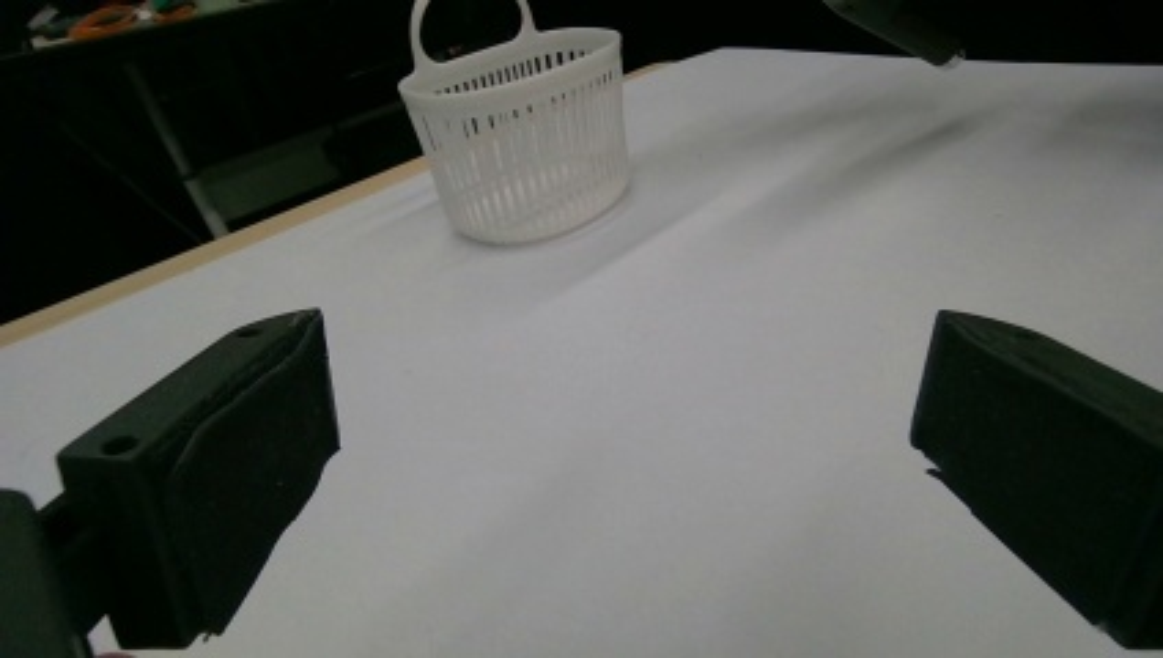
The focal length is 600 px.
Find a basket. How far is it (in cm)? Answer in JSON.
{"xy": [525, 130], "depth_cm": 32.1}
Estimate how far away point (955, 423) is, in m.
0.085
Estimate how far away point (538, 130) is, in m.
0.322
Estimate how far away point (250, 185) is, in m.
1.513
